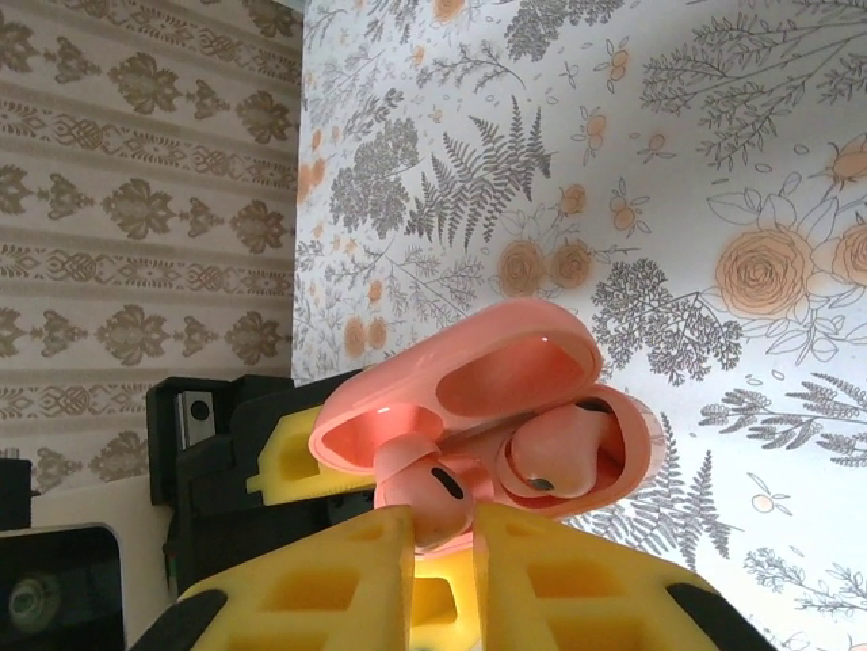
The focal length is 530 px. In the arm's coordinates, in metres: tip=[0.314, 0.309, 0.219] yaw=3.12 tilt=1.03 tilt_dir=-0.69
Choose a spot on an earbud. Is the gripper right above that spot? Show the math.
Earbud: at (549, 457)
Where the gripper would land: (445, 526)
Error right in the picture ≈ 0.017 m
Error up in the picture ≈ 0.012 m
Picture right, in the arm's axes = (cos(yaw), sin(yaw)) = (cos(3.12), sin(3.12)) = (-1.000, 0.022)
Picture up, in the arm's axes = (-sin(yaw), cos(yaw)) = (-0.022, -1.000)
Move = error right · picture right + error up · picture up = 0.017 · (-1.000, 0.022) + 0.012 · (-0.022, -1.000) = (-0.017, -0.012) m
Target = tip + move = (0.314, 0.309) + (-0.017, -0.012) = (0.297, 0.297) m
Distance to move = √((-0.017)² + (-0.012)²) = 0.021 m
Lined up (within 0.02 m)? 0.021 ≥ 0.02, so no
